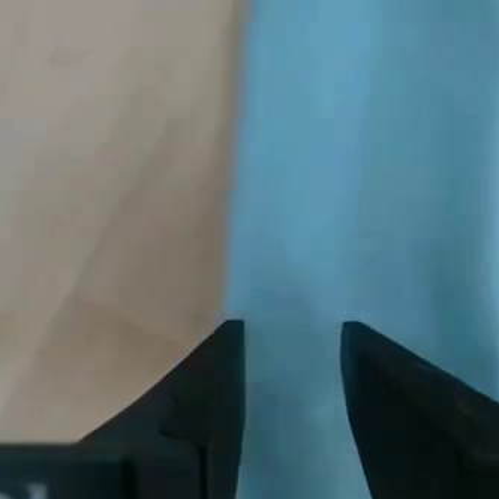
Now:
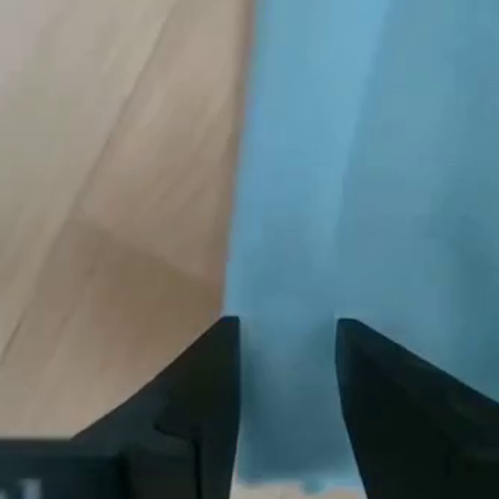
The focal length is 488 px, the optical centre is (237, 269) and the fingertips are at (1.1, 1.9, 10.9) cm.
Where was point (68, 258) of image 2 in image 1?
[67, 332]
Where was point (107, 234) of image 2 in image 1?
[103, 311]
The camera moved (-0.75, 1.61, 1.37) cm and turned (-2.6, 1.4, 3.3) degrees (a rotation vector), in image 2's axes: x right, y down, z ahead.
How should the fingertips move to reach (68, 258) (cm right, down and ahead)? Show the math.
In image 1: (67, 332)
Lens distortion: small
With the camera's turn undone = (67, 332) rotated by (2.6, -1.4, -3.3) degrees = (58, 320)
Shift in y = 320 - 258 = 62 px
Pixels from centre = 320 - 269 = 51 px
Depth = (focal length * move down - pixels from centre * move ahead) / shift = (488 * 1.61 - 51 * 1.37) / 62 = (785.68 - 69.87) / 62 = 715.81 / 62 = 11.5 cm
Right of the camera = (x - centre x) * depth / focal length = (68 - 237) * 11.5 / 488 = -4.0 cm
Down from the camera = (y - centre y) * depth / focal length = (258 - 269) * 11.5 / 488 = -0.3 cm
From the fingertips = (right, down, depth) - fingertips = (-4.0, -0.3, 11.5) - (1.1, 1.9, 10.9) = (-5.1, -2.2, 0.6) cm
Would the fingertips close on that exact spot? no
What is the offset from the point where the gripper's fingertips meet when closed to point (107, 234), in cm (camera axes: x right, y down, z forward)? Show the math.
In image 1: (103, 311)
Lens distortion: small
With the camera's turn undone = (103, 311) rotated by (2.6, -1.4, -3.3) degrees = (93, 297)
Shift in y = 297 - 234 = 63 px
Pixels from centre = 297 - 269 = 28 px
Depth = (focal length * move down - pixels from centre * move ahead) / shift = (488 * 1.61 - 28 * 1.37) / 63 = (785.68 - 38.36) / 63 = 747.32 / 63 = 11.9 cm
Right of the camera = (x - centre x) * depth / focal length = (107 - 237) * 11.9 / 488 = -3.2 cm
Down from the camera = (y - centre y) * depth / focal length = (234 - 269) * 11.9 / 488 = -0.9 cm
From the fingertips = (right, down, depth) - fingertips = (-3.2, -0.9, 11.9) - (1.1, 1.9, 10.9) = (-4.3, -2.8, 1.0) cm
Would the fingertips close on that exact spot? no
